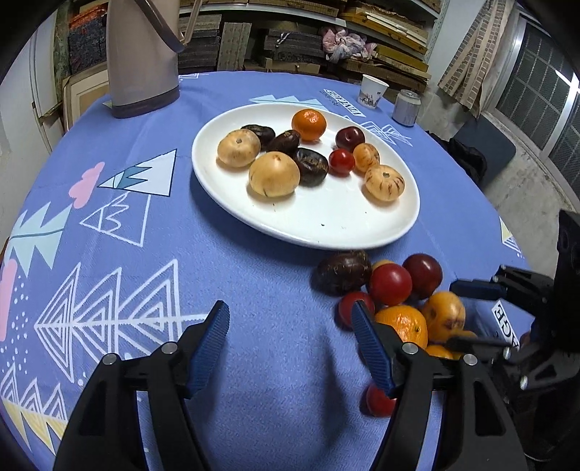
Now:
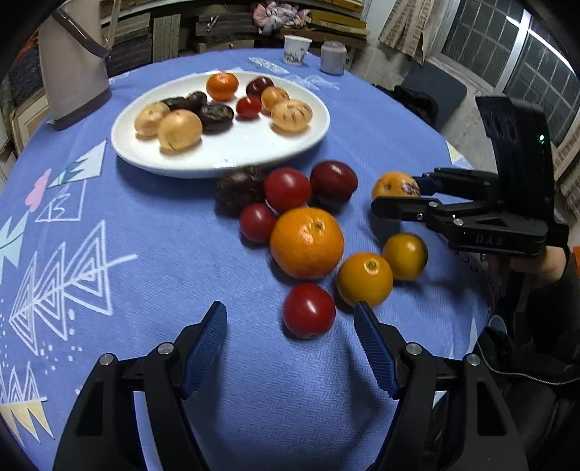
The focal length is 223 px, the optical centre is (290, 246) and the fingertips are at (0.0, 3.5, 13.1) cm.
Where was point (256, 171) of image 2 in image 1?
[366, 260]
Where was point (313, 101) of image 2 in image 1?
[400, 166]
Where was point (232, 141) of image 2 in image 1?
[326, 200]
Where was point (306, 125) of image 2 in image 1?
[397, 198]
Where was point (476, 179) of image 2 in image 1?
[536, 293]
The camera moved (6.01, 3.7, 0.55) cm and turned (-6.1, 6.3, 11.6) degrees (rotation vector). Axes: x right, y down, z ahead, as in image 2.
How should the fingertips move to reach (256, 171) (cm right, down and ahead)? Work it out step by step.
Same point in image 1: (366, 260)
Lens distortion: small
Corrected for the turn = (366, 260) rotated by (6.1, -6.3, -11.6) degrees = (339, 224)
Parallax in x = 339 - 256 = 83 px
Pixels from centre = 339 - 290 = 49 px
Depth = (focal length * move right - pixels from centre * move ahead) / parallax = (223 * 6.01 - 49 * 0.55) / 83 = (1340.23 - 26.95) / 83 = 1313.28 / 83 = 15.8 cm
Right of the camera: about -2.6 cm
Down from the camera: about -5.6 cm
From the fingertips = (right, down, depth) - fingertips = (-2.6, -5.6, 15.8) - (0.0, 3.5, 13.1) = (-2.6, -9.1, 2.7) cm
Would the fingertips close on that exact spot? no
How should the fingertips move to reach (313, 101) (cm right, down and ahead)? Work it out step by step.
Same point in image 1: (400, 166)
Lens distortion: too large to triangulate
Estimated depth: about 24.8 cm
Right of the camera: about 3.0 cm
Down from the camera: about -19.2 cm
From the fingertips = (right, down, depth) - fingertips = (3.0, -19.2, 24.8) - (0.0, 3.5, 13.1) = (3.0, -22.7, 11.7) cm
Would the fingertips close on that exact spot? no
